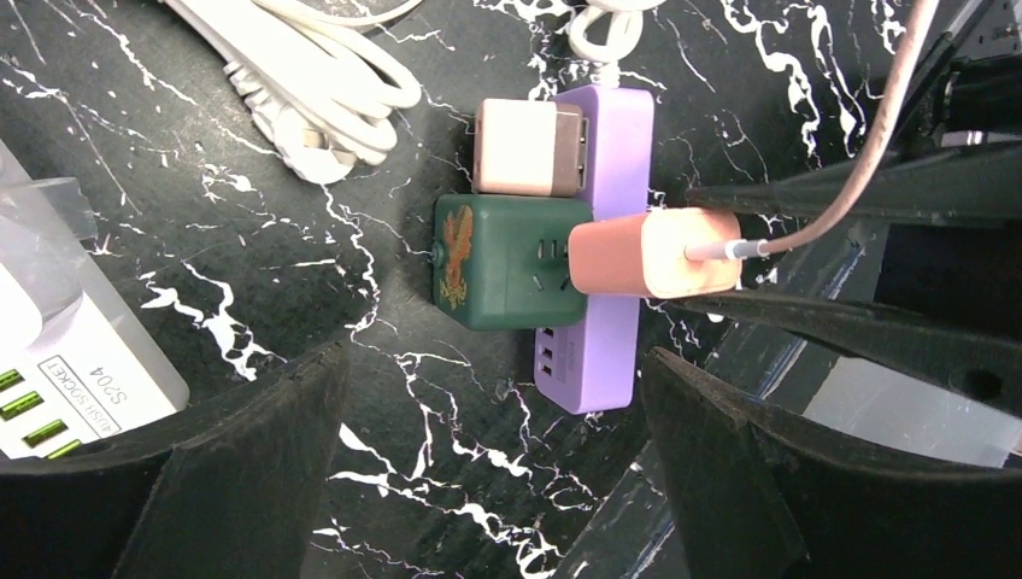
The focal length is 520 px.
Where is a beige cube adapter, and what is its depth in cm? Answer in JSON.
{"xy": [626, 252], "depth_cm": 16.3}
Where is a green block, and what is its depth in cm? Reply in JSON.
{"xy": [501, 282], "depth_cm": 21.3}
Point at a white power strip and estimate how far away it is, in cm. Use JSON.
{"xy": [90, 380], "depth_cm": 18.1}
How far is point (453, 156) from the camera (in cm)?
25.5
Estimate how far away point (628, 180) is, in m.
0.241
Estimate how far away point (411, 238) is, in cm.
25.4
